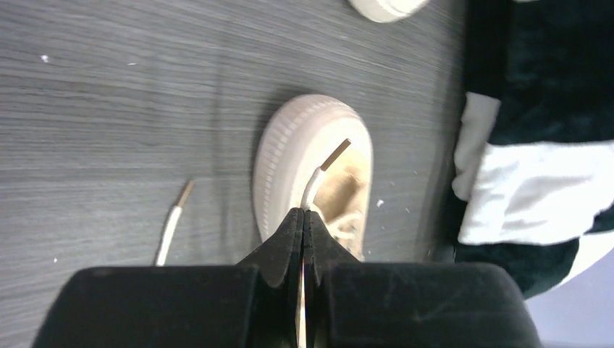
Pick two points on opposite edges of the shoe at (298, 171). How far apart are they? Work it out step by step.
Actual span ≈ 9.3 cm
Opposite edges: (255, 167), (371, 180)
Apparent span = √((371 - 255)² + (180 - 167)²) = 117 px
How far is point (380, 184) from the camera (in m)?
0.347
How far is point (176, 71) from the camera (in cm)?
18.3
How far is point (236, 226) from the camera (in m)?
0.243
